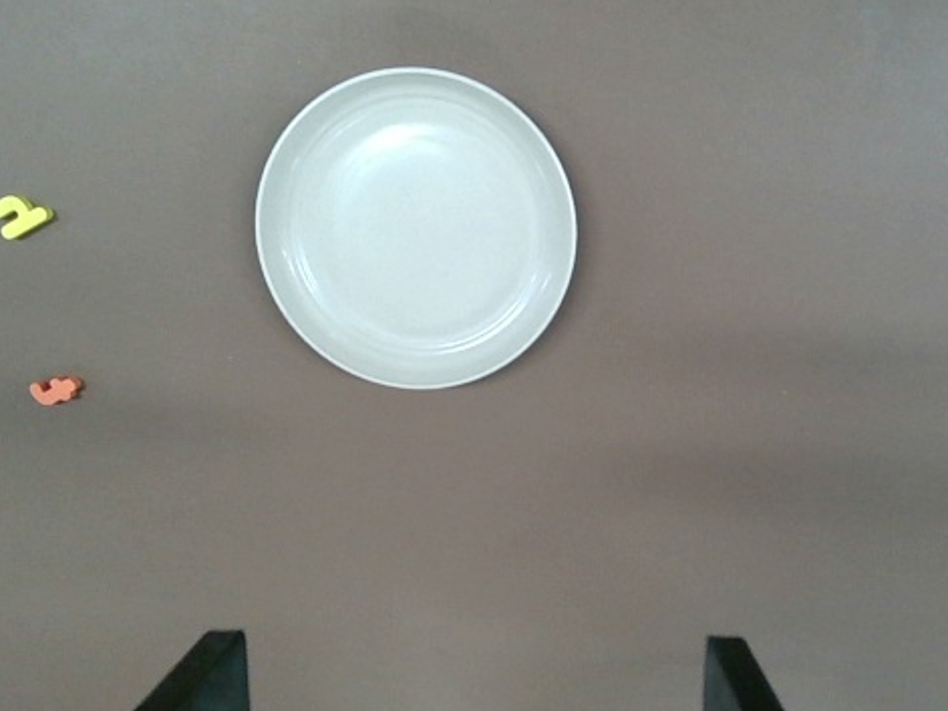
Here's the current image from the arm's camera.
In the real world, how wide is the beige plate in centimeters?
Answer: About 20.0 cm.
